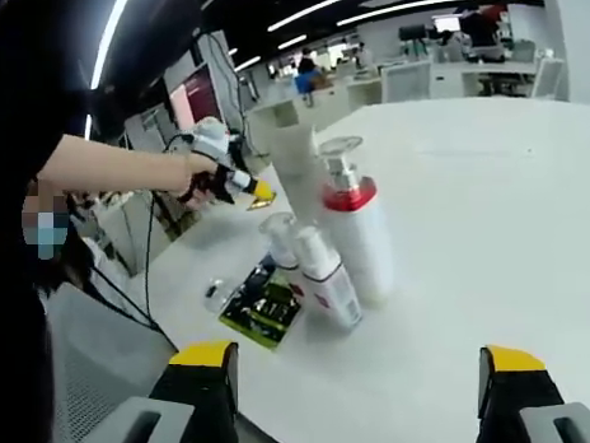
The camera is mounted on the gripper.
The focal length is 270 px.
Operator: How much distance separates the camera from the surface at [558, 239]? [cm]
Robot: 20.1
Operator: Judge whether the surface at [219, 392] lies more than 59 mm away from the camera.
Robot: Yes.
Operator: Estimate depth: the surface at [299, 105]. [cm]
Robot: 293.2
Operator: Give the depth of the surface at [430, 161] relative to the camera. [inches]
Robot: 18.9
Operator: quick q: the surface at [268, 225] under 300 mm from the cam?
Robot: Yes.
